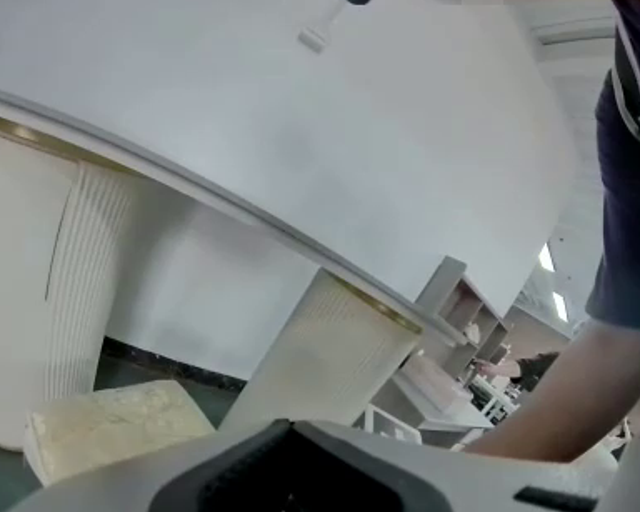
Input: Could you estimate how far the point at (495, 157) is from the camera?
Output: 1.117 metres
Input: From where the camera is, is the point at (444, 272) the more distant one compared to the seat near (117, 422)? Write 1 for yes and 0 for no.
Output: 1
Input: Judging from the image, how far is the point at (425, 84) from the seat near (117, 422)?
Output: 1.295 metres
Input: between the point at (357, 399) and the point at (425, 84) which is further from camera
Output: the point at (425, 84)
